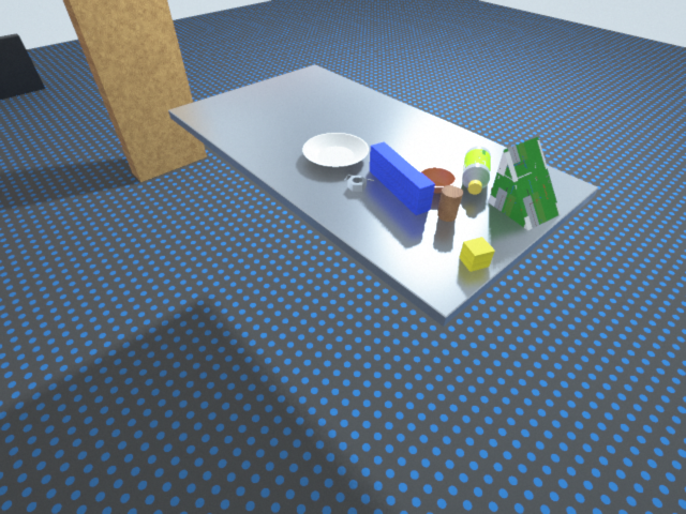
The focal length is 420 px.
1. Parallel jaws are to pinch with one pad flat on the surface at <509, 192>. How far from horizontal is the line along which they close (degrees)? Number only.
1
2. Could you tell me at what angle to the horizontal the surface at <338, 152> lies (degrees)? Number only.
0
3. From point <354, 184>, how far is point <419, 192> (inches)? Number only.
6.7
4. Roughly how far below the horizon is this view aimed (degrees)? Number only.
44
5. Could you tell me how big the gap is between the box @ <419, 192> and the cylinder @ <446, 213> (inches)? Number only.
0.6
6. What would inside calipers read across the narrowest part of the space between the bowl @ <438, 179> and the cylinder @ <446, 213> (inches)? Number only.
1.5
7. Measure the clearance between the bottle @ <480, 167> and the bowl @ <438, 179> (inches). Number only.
0.5
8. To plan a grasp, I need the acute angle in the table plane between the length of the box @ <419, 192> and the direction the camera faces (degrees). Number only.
28
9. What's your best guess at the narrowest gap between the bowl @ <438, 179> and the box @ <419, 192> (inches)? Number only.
0.8
